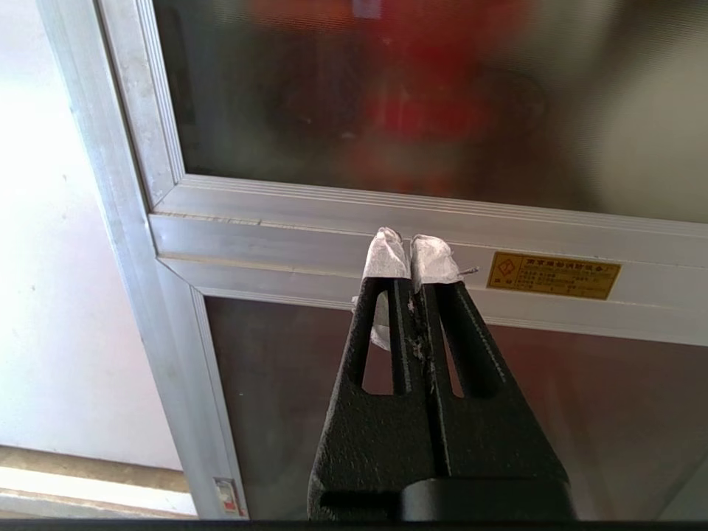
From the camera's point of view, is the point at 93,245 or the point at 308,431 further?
the point at 93,245

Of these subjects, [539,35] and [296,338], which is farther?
[296,338]

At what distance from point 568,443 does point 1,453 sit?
1187mm

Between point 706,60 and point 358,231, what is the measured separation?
0.803 ft

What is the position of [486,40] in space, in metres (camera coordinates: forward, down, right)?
(0.281, -0.135, 0.079)

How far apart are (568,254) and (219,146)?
0.263 metres

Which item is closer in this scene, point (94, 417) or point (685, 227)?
point (685, 227)

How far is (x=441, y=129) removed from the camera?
1.026 ft

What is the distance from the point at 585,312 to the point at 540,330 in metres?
0.039

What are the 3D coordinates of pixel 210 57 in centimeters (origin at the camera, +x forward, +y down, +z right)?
(30.1, -13.2, -9.2)

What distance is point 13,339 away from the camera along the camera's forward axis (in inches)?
32.41

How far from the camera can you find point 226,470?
562 millimetres

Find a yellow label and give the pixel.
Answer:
(554,275)

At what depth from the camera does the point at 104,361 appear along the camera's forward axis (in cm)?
83.1

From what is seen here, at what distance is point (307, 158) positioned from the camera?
332mm

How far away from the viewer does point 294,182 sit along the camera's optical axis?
34.3 centimetres

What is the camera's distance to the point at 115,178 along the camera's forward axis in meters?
0.350

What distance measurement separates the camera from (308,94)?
308 mm
